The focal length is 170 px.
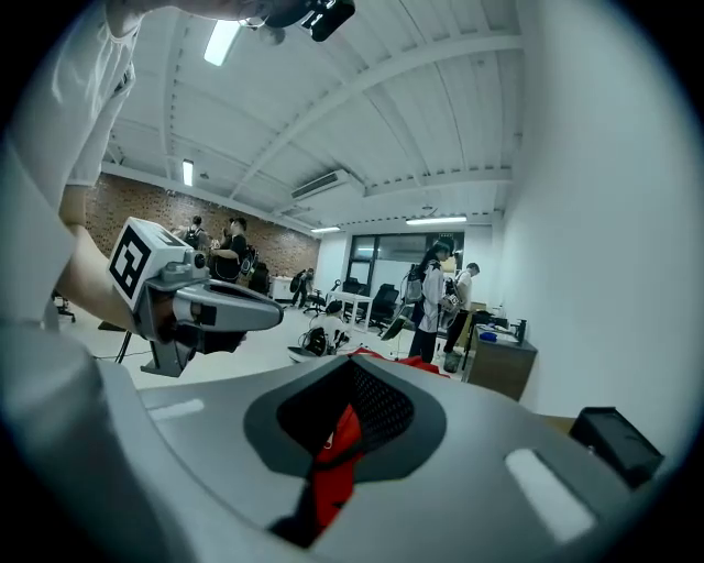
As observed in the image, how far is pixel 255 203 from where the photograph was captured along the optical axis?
13.113 ft

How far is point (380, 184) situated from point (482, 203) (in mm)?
2008

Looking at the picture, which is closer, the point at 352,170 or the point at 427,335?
the point at 427,335

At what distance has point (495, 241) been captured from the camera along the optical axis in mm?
2629

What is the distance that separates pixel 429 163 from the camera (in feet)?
6.667

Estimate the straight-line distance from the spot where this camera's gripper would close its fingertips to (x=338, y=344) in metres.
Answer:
2.290

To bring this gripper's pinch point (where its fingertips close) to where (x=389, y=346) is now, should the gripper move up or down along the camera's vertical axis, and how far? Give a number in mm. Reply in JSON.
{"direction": "down", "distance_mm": 1077}

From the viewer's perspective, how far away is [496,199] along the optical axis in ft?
7.485

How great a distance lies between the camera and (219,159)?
222.8 centimetres

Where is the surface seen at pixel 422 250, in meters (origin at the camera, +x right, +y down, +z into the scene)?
(1.682, -0.656, 3.851)

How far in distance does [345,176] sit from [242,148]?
6.073 feet

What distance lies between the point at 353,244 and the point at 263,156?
10.203 feet

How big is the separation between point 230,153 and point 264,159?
80.9 centimetres

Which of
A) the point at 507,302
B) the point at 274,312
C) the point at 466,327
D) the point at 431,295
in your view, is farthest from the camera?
the point at 466,327

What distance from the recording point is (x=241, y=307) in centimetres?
13.4

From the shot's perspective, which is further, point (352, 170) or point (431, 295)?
point (352, 170)

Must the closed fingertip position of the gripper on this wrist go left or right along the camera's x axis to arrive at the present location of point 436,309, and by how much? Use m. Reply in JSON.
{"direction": "right", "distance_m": 0.795}

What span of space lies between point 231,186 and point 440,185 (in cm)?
439.4

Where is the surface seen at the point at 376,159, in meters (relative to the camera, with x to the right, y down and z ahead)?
(0.346, -1.768, 2.198)

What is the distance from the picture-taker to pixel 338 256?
15.587ft

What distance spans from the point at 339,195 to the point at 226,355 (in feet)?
10.289

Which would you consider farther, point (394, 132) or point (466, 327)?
point (466, 327)

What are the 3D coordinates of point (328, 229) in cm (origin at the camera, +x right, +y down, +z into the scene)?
(-73.5, -138.3, 467.2)

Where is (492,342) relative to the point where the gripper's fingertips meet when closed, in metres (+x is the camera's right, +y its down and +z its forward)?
(1.092, 0.461, 0.926)

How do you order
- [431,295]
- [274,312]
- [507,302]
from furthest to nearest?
1. [507,302]
2. [431,295]
3. [274,312]

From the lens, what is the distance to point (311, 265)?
518.0cm

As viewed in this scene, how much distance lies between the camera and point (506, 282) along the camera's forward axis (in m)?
2.031
